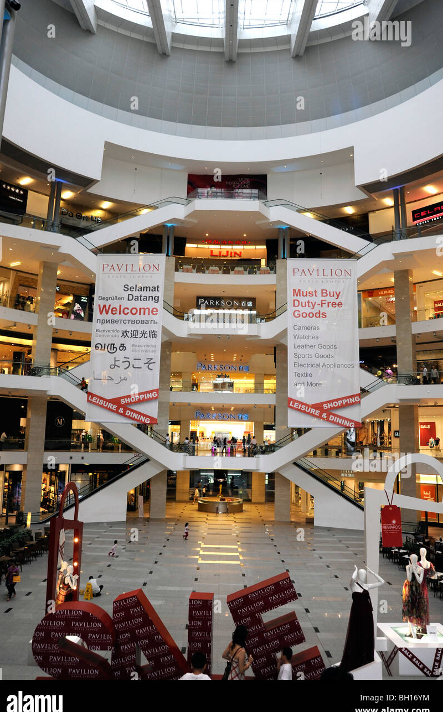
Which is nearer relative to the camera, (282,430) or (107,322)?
(107,322)

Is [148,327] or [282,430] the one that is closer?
[148,327]

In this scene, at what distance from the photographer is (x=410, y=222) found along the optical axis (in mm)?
26705

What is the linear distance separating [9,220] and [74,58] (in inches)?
384

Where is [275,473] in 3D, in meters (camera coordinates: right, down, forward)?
(2.63, 5.74, 25.32)

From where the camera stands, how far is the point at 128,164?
88.2ft

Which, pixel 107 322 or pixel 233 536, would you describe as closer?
pixel 107 322

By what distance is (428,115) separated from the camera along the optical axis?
21.3 metres

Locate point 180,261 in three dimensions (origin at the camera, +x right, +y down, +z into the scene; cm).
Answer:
(-223, -516, 2815)

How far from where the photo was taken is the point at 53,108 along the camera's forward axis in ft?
73.0

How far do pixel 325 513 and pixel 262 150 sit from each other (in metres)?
17.9

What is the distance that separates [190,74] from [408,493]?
23.3 m

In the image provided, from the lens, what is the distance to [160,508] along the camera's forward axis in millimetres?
24405

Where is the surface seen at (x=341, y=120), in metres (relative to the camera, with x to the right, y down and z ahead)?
(6.00, -11.79, 25.67)

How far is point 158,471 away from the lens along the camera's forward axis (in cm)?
2322

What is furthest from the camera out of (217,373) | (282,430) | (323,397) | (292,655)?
(217,373)

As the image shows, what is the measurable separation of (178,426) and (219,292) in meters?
12.4

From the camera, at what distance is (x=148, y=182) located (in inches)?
1077

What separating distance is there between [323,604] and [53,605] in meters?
6.51

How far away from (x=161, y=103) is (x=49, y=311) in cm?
1291

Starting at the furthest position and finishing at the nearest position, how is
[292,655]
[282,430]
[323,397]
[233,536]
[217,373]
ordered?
[217,373] > [282,430] > [233,536] > [323,397] > [292,655]

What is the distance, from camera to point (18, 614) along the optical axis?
37.3ft

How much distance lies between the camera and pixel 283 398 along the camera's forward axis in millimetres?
25147
